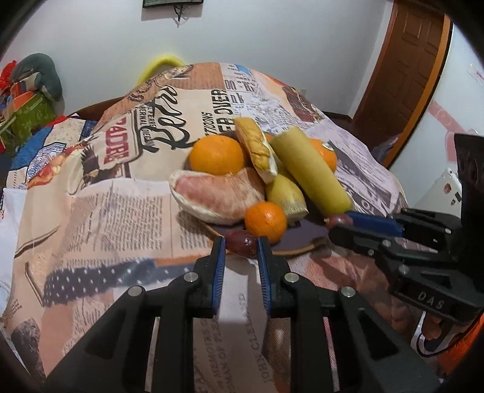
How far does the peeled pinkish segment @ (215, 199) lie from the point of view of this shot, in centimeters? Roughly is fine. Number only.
15
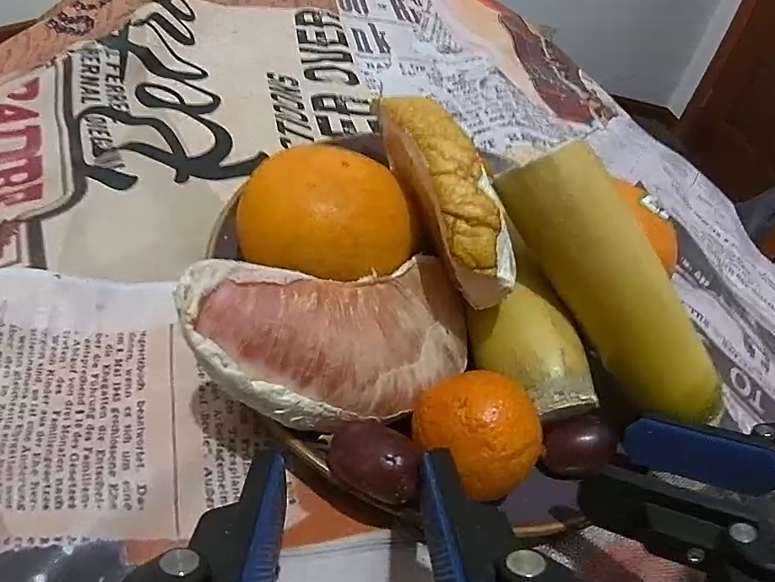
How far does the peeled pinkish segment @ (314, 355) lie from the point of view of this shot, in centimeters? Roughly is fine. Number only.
13
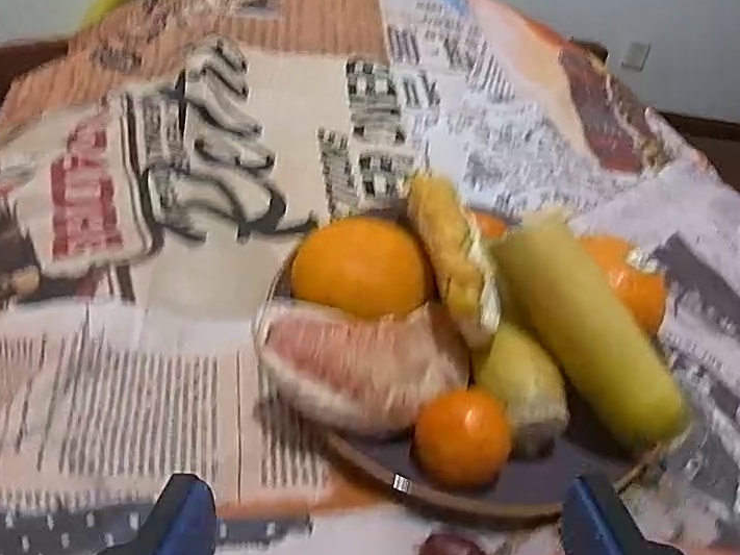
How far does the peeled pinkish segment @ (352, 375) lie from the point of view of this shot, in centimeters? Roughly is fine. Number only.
23
